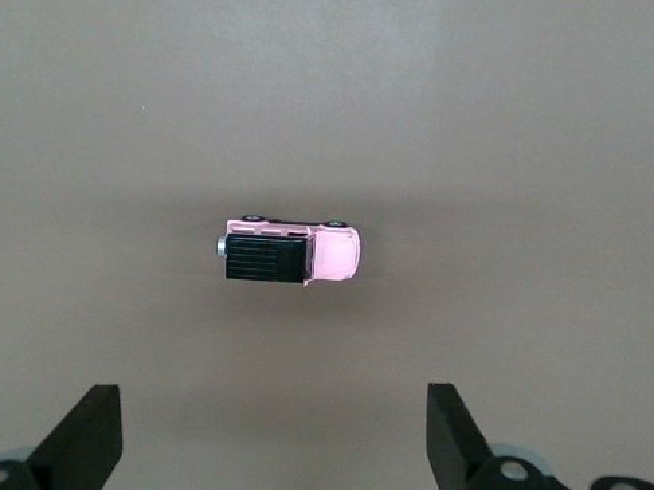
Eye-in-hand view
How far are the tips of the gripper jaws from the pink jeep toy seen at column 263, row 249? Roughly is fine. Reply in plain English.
From the end effector fingertips to the pink jeep toy seen at column 263, row 249 it is 292 millimetres.
